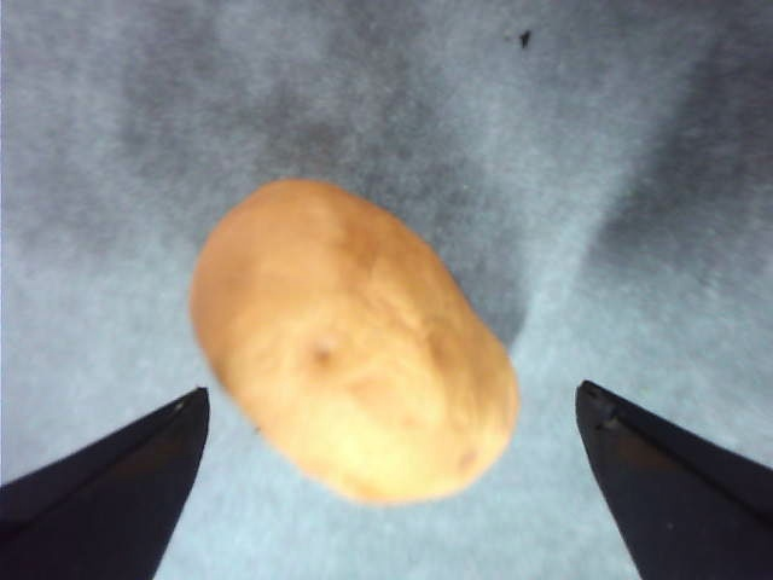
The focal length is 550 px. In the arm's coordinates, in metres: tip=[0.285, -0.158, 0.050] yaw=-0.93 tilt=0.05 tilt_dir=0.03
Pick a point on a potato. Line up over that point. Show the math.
Potato: at (350, 343)
Going straight down, the gripper lands at: (395, 401)
Gap right in the picture ≈ -0.009 m
Gap up in the picture ≈ 0.021 m
Picture right, in the arm's axes = (cos(yaw), sin(yaw)) = (cos(-0.93), sin(-0.93)) = (0.598, -0.802)
Picture up, in the arm's axes = (-sin(yaw), cos(yaw)) = (0.802, 0.598)
Move = gap right * picture right + gap up * picture up = -0.009 * (0.598, -0.802) + 0.021 * (0.802, 0.598) = (0.011, 0.020) m
New position = tip + move = (0.285, -0.158) + (0.011, 0.020) = (0.296, -0.138) m
Length of the move = sqrt(0.011^2 + 0.020^2) = 0.023 m
Lined up already (within 0.02 m)? 0.023 >= 0.02, so no
